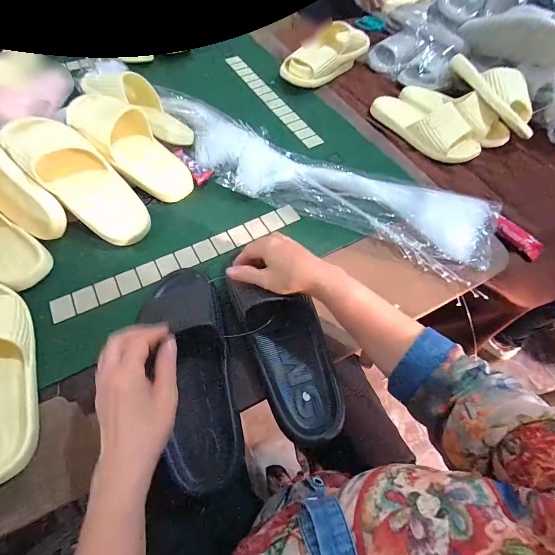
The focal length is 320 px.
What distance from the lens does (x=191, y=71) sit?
0.811m

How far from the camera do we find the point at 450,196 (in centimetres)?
53.9

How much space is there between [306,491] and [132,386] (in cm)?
25.0

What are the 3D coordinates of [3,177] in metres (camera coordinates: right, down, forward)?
(-0.412, -0.150, 0.488)

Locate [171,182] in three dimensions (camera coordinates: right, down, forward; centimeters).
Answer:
(-18.7, -16.8, 57.5)

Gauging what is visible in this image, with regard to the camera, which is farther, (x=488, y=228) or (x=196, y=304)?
(x=488, y=228)

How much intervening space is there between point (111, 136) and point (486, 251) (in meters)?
0.634

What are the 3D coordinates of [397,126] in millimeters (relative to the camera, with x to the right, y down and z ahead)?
(255, -322, 692)

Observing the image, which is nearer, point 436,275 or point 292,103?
point 436,275

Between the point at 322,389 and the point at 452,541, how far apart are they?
0.678 ft

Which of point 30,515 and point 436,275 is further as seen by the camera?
point 436,275

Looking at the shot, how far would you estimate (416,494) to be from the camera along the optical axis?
222 mm

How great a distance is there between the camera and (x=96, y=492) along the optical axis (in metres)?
0.257

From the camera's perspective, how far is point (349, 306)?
0.356m

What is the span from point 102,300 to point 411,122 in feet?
2.226

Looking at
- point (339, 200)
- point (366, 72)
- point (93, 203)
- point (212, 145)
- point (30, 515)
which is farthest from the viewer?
point (366, 72)

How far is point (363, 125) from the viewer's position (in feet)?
2.254

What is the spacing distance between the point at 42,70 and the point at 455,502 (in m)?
1.084

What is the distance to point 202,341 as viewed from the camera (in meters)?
0.414

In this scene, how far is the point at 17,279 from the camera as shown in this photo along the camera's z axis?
0.470 metres

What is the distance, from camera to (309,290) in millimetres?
368

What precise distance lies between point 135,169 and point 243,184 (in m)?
0.185

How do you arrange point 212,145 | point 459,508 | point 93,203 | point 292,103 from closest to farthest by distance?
point 459,508 < point 93,203 < point 212,145 < point 292,103
